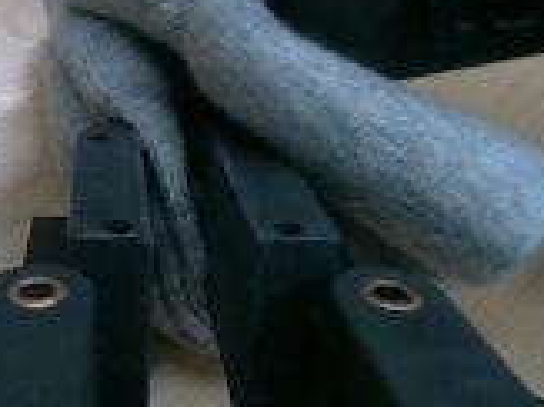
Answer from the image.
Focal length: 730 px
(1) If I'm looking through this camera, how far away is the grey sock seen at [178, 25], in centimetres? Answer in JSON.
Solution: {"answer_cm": 8.3}
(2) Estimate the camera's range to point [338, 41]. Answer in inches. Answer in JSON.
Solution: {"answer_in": 3.2}
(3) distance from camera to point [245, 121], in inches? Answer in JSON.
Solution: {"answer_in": 3.2}
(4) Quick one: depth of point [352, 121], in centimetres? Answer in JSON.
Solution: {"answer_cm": 7.6}
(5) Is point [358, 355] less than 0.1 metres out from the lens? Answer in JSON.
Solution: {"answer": true}
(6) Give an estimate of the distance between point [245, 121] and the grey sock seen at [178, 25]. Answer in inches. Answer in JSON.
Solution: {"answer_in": 0.5}
